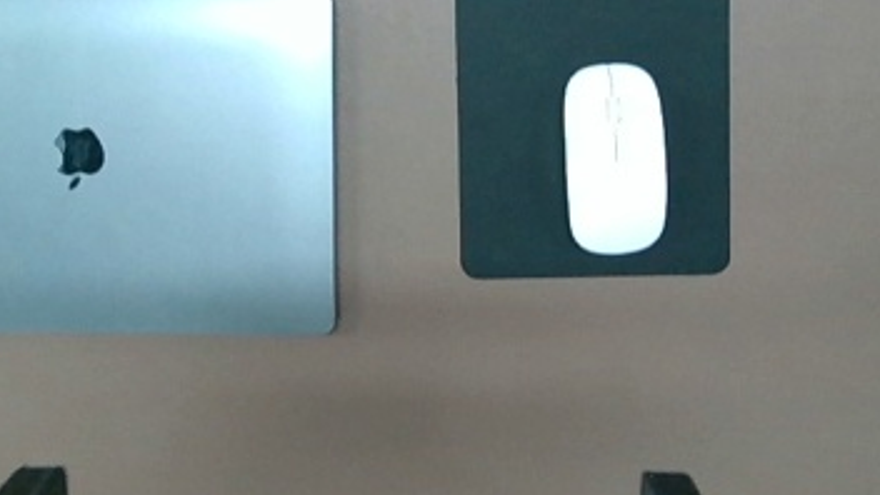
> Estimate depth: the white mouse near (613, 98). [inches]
Approx. 22.5 inches
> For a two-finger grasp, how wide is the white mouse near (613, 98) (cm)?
Approx. 5.7 centimetres
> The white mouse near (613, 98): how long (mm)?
Approx. 113 millimetres
